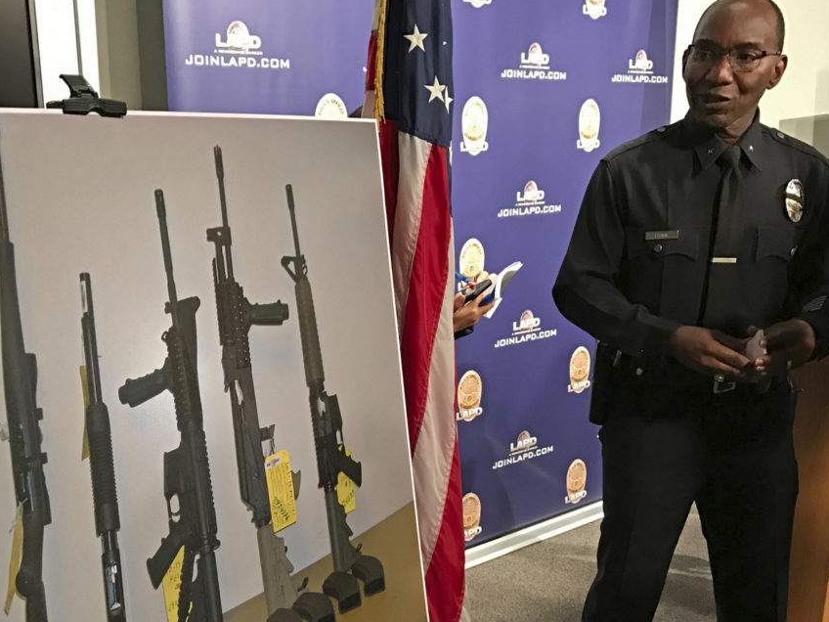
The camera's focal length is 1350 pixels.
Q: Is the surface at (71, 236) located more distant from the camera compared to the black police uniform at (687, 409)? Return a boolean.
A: False
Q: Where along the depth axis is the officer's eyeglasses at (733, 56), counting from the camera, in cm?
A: 236.5 centimeters, roughly.
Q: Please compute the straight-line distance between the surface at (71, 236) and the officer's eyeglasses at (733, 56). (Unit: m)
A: About 1.353 meters apart.
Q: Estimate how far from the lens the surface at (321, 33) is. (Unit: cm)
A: Approximately 305.5 centimeters.
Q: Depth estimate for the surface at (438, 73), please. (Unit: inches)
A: The surface at (438, 73) sits about 87.8 inches away.
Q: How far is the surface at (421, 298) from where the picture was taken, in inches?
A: I'd estimate 89.6 inches.
